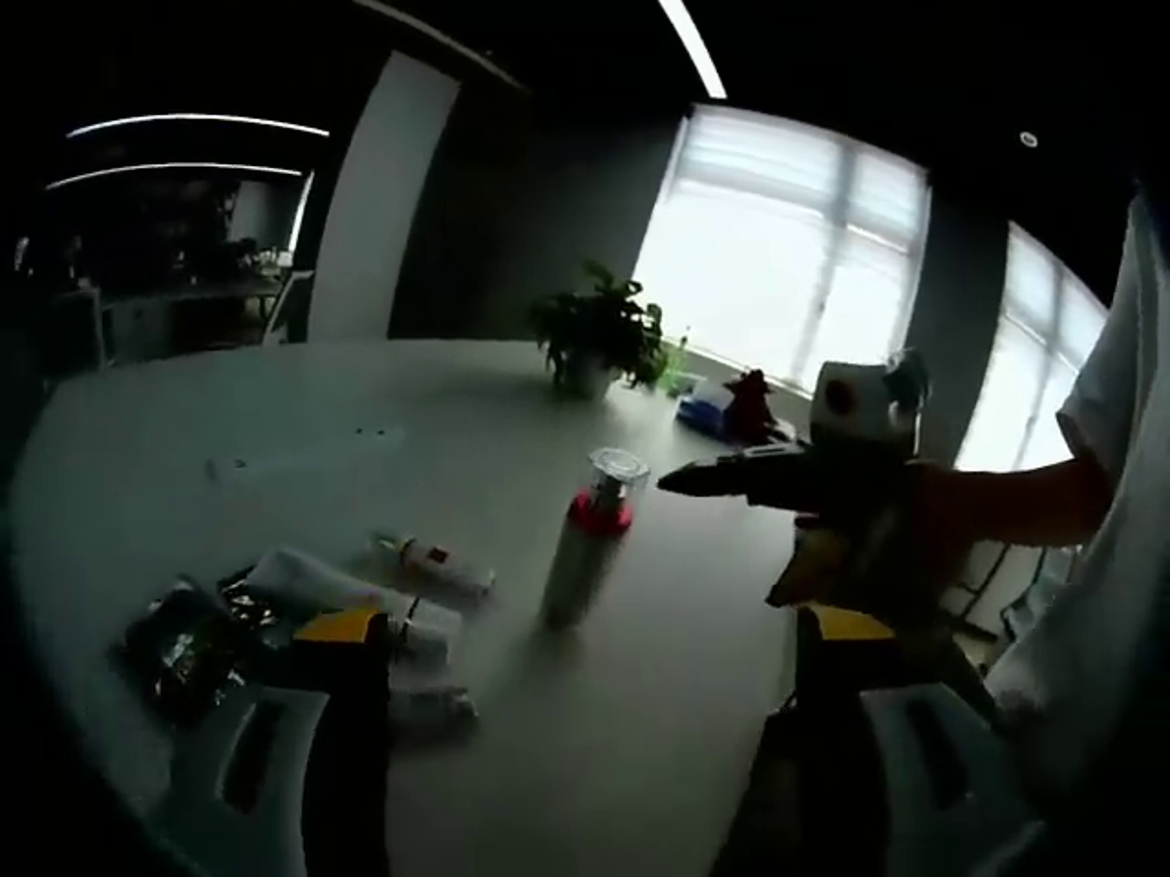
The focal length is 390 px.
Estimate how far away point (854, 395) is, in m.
0.207
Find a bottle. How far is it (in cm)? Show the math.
Pixel: (598, 519)
Edges: (564, 528), (616, 550)
Size in pixels = √((616 - 564)² + (550 - 528)²) = 56 px
Real size ≈ 3.8 cm
Distance from the camera = focal length · real size / size in pixels = 390 · 3.8 / 56 = 26.5 cm
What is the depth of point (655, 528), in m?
0.504
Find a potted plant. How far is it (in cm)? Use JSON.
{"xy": [598, 337], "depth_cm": 93.9}
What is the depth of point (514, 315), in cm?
285.3
